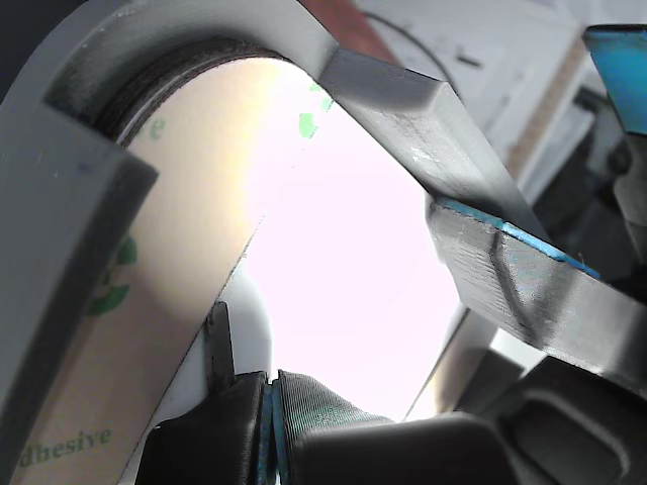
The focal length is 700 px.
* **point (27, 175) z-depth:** 7.1 cm
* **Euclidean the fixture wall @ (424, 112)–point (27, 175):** 6.0 cm
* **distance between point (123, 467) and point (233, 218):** 4.7 cm
